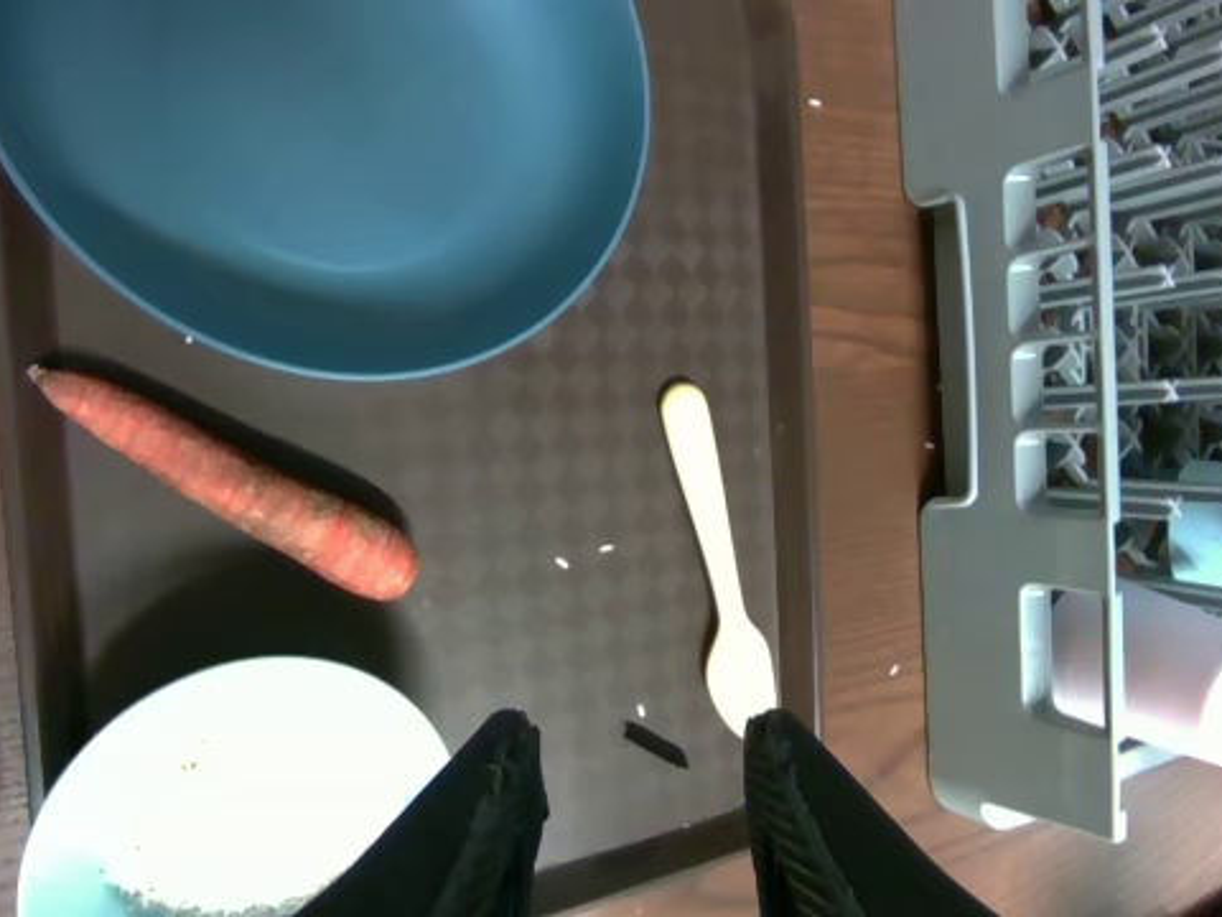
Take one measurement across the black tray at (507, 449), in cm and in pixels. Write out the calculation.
Real span ≈ 30.3 cm
Edges: (5, 487), (811, 443)
Apparent span = √((811 − 5)² + (487 − 443)²) = 807 px
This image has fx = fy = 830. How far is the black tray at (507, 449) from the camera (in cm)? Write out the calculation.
Depth = focal length × real span ÷ apparent span = 830 × 30.3 ÷ 807 = 31.2 cm
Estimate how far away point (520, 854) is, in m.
0.090
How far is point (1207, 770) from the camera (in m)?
0.556
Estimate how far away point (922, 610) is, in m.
0.432
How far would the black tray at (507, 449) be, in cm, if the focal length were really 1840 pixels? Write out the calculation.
Depth = focal length × real span ÷ apparent span = 1840 × 30.3 ÷ 807 = 69.1 cm
